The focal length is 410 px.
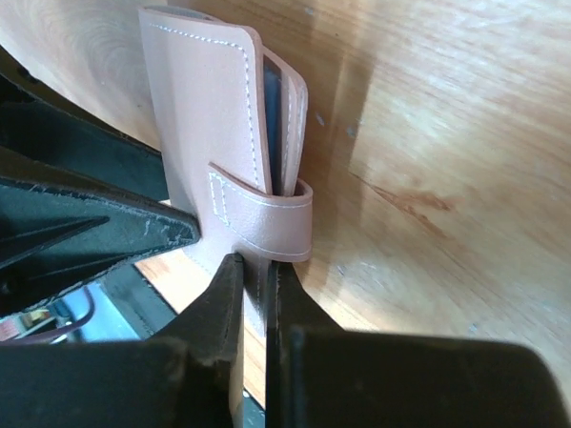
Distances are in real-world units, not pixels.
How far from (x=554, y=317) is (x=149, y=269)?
26.5 cm

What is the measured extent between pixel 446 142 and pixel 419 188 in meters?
0.01

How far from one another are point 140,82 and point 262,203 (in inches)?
4.34

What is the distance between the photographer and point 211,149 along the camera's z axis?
0.13 m

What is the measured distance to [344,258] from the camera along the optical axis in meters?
0.14

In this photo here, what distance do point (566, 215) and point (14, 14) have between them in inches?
13.13

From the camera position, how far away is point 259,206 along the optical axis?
0.12 metres

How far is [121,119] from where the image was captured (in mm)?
220

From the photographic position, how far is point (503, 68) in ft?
0.27

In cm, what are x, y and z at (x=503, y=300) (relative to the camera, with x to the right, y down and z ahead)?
(5.4, 2.2, 10.6)

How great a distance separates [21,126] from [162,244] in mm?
73

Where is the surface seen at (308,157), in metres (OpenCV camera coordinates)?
(0.007, -0.018, 0.131)

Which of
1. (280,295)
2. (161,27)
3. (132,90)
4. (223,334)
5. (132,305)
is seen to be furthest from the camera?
(132,305)

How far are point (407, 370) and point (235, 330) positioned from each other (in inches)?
2.07

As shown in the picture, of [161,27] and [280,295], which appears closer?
[280,295]

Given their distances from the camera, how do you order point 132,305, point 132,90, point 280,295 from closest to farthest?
1. point 280,295
2. point 132,90
3. point 132,305

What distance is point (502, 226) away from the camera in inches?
3.84

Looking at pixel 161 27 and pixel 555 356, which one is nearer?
pixel 555 356

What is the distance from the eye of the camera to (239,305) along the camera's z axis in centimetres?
9.8

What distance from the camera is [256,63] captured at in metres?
0.10

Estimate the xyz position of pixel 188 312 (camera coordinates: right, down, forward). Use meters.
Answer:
(-0.022, 0.022, 0.090)

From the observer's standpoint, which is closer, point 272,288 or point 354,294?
point 272,288

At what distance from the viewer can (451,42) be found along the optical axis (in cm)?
8.7
